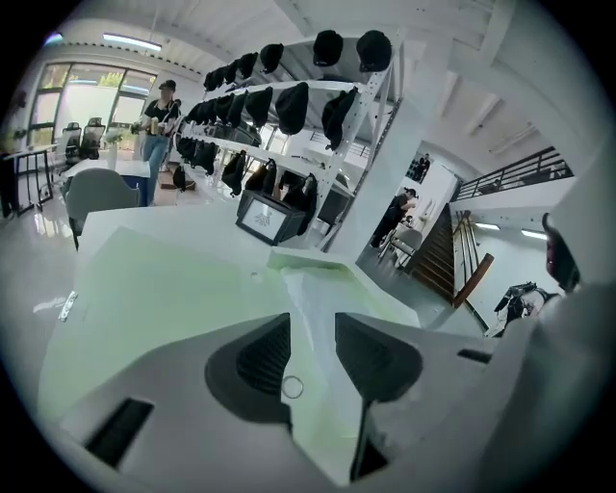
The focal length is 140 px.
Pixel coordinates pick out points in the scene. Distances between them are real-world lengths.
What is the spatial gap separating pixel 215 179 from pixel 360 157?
6318mm

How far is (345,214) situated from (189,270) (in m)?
0.975

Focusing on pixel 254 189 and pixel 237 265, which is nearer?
pixel 237 265

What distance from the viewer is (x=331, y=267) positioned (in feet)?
1.181

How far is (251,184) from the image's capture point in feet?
2.064

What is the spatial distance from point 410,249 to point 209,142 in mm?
2902

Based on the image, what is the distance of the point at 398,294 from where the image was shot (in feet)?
5.798

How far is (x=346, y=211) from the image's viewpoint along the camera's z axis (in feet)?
3.296

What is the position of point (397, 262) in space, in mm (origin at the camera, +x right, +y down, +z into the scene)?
(1726, 382, 2610)

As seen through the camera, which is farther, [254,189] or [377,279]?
[377,279]

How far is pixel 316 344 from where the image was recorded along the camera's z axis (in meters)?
0.190

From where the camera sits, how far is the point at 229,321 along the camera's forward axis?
0.568 ft

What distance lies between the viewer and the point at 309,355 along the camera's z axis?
0.571ft

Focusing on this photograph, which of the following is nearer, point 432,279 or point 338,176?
point 338,176

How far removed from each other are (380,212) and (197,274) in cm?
104.3

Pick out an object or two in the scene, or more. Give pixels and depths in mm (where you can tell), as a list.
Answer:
- sheet (321, 293): 279 mm
- folder (165, 279)

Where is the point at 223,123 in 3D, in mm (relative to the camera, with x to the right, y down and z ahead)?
(-631, -868, 777)

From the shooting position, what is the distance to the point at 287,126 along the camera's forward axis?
56.4 cm
